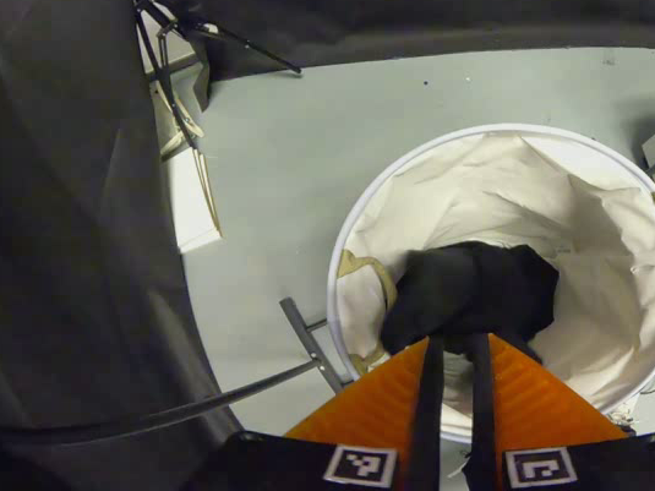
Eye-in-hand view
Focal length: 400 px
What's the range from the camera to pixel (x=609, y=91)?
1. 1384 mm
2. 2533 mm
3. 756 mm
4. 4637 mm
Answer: 3.
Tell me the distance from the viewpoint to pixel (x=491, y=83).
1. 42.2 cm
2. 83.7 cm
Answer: 2.
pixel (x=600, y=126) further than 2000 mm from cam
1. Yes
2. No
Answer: 2.
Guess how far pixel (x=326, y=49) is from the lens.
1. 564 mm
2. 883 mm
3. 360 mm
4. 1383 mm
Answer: 2.
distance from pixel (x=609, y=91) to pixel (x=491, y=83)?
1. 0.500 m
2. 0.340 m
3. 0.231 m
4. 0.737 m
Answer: 2.
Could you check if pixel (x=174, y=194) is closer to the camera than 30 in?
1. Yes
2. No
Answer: 2.
